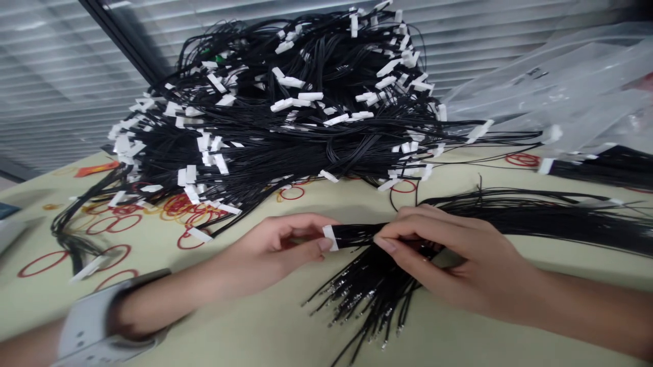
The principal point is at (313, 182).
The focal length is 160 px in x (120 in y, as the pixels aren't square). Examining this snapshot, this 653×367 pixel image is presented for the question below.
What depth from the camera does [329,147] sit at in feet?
0.776

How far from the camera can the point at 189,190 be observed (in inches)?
7.82

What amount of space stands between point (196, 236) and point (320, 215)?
158 mm

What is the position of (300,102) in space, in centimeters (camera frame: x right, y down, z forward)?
(-1.7, -13.8, 20.8)

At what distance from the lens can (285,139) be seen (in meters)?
0.241

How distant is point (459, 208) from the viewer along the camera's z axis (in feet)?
0.635

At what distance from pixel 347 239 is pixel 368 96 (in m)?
0.248

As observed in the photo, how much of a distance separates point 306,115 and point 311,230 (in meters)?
0.193

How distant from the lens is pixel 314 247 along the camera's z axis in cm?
13.3

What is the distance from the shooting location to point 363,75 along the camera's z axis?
231 millimetres

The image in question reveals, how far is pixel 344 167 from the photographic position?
0.235 metres

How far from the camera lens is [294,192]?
25.0 cm

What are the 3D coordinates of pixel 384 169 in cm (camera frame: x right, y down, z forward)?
(10.2, -2.5, 23.4)

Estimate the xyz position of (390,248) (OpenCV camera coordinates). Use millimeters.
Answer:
(57, 64, 119)

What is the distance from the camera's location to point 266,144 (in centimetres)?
23.4
